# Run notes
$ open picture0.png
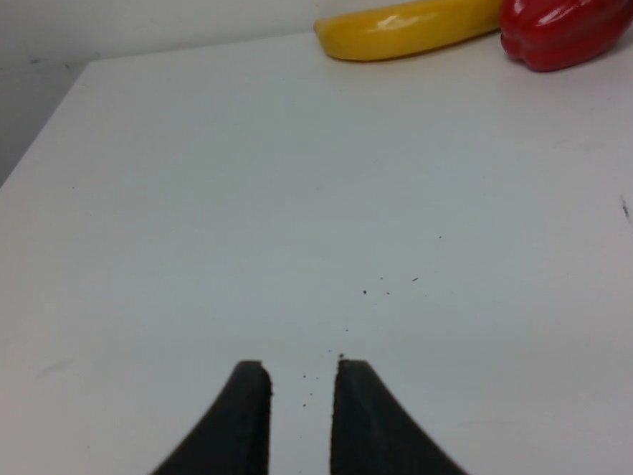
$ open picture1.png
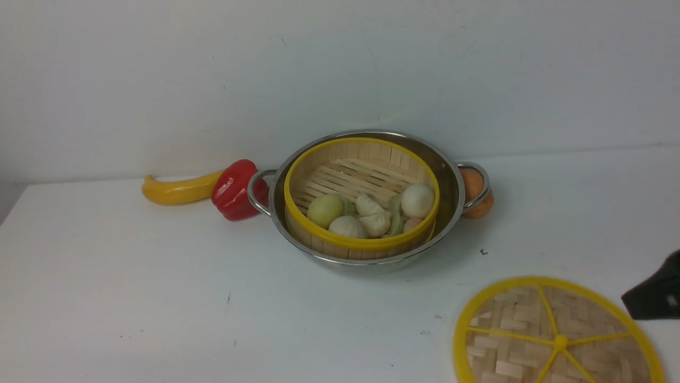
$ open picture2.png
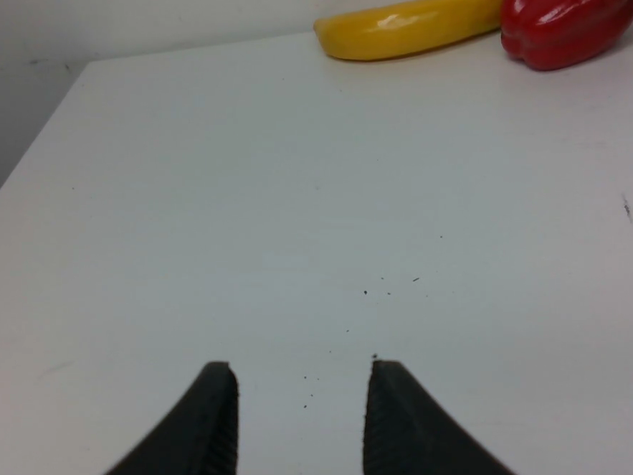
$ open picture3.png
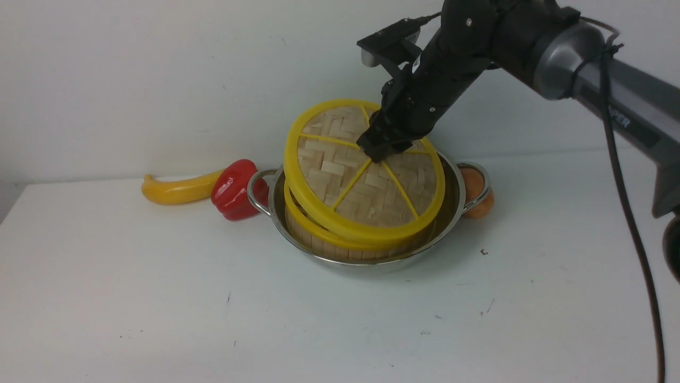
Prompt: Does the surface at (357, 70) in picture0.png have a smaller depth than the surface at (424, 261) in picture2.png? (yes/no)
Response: no

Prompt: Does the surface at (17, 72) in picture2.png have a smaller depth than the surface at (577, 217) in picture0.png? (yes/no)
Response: no

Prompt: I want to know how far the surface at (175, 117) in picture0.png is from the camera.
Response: about 47 cm

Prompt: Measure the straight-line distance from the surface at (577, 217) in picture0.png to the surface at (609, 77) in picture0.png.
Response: about 14 cm

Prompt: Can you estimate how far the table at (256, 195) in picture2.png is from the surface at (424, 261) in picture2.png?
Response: about 11 cm

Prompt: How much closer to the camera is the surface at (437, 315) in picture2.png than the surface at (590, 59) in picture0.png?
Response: 14 cm

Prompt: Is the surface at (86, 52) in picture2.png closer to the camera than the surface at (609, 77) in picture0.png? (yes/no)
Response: no

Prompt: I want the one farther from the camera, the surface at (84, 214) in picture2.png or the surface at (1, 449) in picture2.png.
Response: the surface at (84, 214) in picture2.png

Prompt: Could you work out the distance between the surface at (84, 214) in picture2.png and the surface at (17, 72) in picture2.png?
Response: about 26 cm

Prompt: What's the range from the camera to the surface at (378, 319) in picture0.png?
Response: about 30 cm

